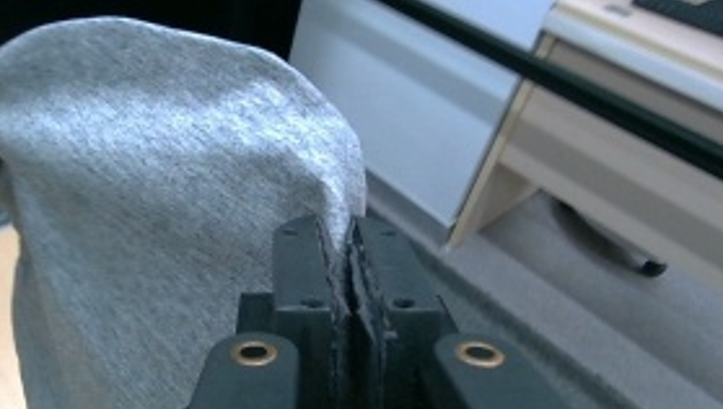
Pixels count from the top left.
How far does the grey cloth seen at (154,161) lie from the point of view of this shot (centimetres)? roughly 12.6 centimetres
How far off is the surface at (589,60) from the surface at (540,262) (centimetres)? roughly 66.5 centimetres
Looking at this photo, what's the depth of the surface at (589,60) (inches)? roughly 50.9 inches
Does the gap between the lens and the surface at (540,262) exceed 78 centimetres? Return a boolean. true
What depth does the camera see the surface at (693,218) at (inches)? roughly 50.7 inches
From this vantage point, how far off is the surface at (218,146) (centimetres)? roughly 12.4 centimetres
